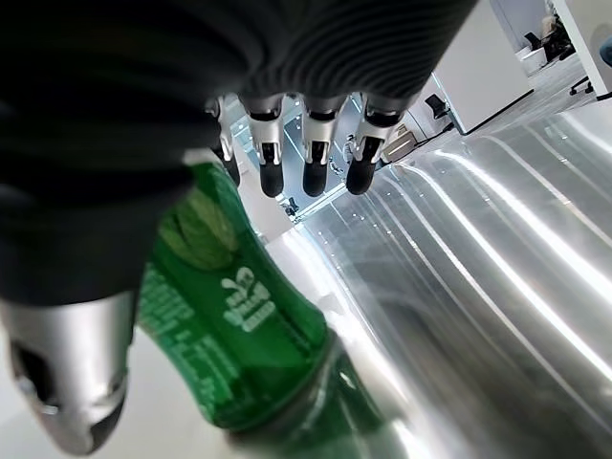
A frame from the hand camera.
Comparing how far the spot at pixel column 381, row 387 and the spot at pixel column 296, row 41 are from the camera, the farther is the spot at pixel column 381, row 387.
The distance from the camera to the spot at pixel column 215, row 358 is 8.3 cm.
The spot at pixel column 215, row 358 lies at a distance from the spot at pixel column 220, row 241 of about 3.2 cm.
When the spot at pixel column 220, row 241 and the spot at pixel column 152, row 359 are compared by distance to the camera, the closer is the spot at pixel column 220, row 241.
